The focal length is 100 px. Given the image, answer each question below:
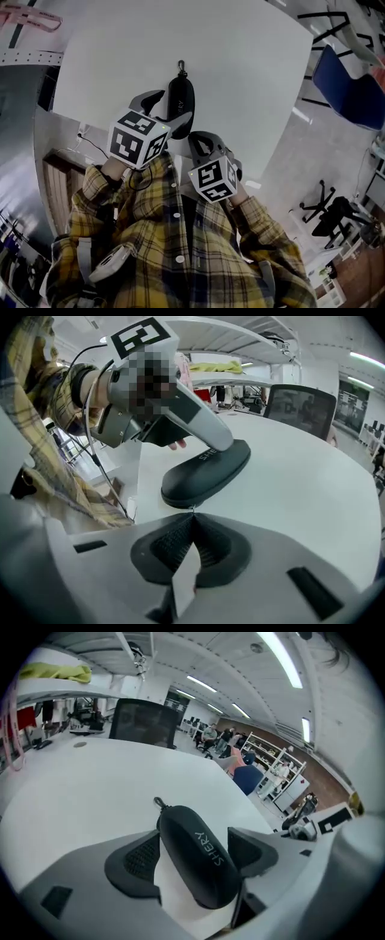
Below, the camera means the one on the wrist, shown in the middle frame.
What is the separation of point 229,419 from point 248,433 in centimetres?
20.0

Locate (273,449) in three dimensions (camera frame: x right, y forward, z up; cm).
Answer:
(20.8, 20.9, 5.1)

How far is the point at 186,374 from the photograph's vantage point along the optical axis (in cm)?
44.7

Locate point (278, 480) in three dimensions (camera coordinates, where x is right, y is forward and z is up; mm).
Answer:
(151, 142, -20)

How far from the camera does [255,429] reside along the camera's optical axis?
0.316 m

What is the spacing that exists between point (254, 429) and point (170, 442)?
32.6 cm

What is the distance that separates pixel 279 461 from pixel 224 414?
0.486 metres

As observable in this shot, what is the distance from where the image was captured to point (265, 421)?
37.5 centimetres

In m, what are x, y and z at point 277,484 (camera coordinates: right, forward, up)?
(0.144, 0.137, -0.025)

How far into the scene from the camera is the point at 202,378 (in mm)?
493

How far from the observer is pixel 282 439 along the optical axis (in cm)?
24.0

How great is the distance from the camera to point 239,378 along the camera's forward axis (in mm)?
541

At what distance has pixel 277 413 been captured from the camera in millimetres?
524

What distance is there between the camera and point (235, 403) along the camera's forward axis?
1.039 metres

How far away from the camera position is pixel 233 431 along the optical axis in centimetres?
32.6
